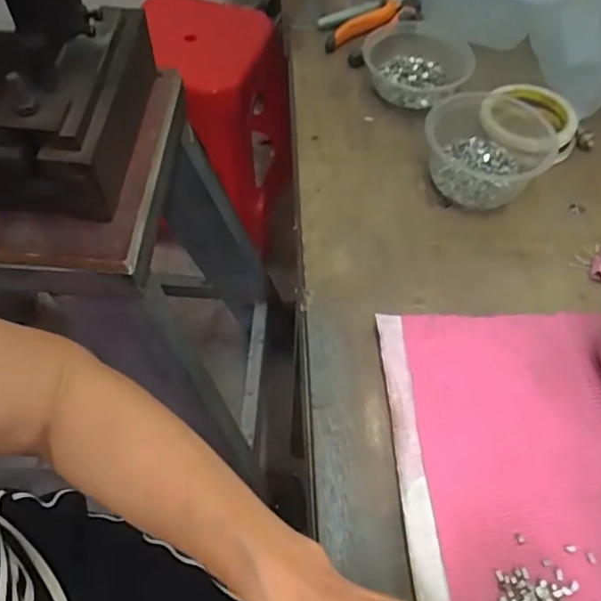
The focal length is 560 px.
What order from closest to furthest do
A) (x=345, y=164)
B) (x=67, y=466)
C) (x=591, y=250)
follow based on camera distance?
(x=67, y=466) → (x=591, y=250) → (x=345, y=164)

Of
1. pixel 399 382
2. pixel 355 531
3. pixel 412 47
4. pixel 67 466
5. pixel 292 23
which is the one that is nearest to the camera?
pixel 67 466

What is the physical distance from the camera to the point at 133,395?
34.1 centimetres

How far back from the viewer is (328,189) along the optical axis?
53.0cm

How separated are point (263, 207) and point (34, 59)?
0.747 metres

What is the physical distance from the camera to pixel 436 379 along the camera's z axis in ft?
1.376

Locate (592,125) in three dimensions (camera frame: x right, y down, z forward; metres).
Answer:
(0.301, -0.180, 0.581)

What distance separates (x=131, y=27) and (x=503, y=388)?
1.641 ft

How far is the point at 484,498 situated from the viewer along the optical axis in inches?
14.75

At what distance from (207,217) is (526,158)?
555mm

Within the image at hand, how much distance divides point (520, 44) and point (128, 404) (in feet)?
2.032

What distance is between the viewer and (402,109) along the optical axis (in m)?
0.593

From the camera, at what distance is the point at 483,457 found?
1.284ft

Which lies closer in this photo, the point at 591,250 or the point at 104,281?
the point at 591,250

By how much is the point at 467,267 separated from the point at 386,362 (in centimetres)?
13.2

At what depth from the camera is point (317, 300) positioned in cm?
46.9

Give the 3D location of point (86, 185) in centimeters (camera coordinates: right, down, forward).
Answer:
(-19.4, -10.4, 51.5)

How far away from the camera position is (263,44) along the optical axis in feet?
3.602

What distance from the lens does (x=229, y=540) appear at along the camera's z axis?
28.3 cm

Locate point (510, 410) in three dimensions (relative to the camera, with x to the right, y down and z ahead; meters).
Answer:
(0.156, 0.082, 0.410)

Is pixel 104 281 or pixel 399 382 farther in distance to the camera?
pixel 104 281

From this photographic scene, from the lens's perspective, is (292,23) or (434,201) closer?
(434,201)

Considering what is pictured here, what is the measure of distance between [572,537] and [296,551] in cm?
19.5
